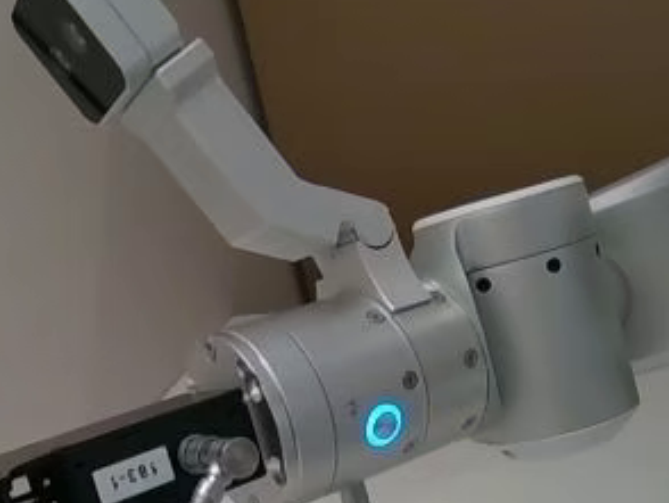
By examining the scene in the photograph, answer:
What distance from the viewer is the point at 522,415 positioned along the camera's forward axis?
29.4 centimetres

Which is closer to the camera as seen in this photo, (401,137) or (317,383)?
(317,383)

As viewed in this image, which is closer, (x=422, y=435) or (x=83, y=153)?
(x=422, y=435)

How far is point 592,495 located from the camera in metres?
0.522

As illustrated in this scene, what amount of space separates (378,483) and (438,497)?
1.64 inches

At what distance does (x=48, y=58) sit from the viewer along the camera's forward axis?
275 millimetres

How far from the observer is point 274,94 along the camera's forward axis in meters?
0.891

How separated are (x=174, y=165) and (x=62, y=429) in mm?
382

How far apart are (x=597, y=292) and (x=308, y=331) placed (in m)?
0.096

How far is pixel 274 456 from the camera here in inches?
9.73

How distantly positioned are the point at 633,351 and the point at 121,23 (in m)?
0.199

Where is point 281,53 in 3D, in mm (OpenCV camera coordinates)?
(-53, -184, 871)

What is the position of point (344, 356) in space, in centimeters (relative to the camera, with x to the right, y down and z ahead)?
(0.2, 3.0, 26.1)

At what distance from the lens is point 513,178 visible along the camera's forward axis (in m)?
0.848

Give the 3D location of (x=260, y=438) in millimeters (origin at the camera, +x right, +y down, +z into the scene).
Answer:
(-21, 52, 249)

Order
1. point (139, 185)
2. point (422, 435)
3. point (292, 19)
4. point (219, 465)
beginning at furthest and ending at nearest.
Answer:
point (292, 19)
point (139, 185)
point (422, 435)
point (219, 465)

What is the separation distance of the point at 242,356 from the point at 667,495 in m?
0.349

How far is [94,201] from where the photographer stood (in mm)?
661

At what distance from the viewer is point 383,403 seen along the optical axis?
0.858 ft

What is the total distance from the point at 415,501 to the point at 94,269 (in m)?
0.288

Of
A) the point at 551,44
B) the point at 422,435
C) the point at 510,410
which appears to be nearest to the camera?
the point at 422,435

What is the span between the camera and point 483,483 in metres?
0.551

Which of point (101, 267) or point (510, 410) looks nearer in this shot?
point (510, 410)
